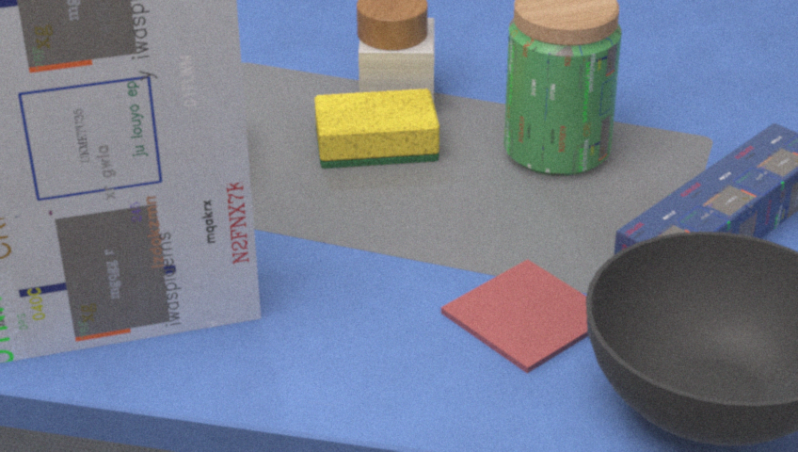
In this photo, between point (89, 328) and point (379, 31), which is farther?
point (379, 31)

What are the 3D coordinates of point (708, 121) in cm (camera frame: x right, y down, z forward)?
(23.3, -7.9, 110.2)

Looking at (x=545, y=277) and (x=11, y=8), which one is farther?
(x=545, y=277)

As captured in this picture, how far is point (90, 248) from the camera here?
84.7 cm

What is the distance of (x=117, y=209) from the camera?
0.837m

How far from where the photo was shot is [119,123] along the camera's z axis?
80.7 cm

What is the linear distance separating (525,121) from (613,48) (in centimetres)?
7.9

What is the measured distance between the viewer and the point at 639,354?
0.864 metres

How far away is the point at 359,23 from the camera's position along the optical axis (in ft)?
3.546

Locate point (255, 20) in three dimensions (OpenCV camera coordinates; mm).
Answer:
(-122, -175, 1241)

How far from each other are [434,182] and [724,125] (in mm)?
231

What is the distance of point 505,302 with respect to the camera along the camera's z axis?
914mm

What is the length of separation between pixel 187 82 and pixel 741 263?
34.5cm

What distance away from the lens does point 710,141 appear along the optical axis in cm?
107.7

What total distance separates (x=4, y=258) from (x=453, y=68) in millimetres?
453

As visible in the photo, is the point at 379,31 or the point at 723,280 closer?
the point at 723,280

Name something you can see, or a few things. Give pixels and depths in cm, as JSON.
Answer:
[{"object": "cylinder", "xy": [391, 23], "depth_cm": 106.4}, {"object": "tile", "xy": [522, 314], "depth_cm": 90.4}]

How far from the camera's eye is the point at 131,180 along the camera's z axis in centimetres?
82.9
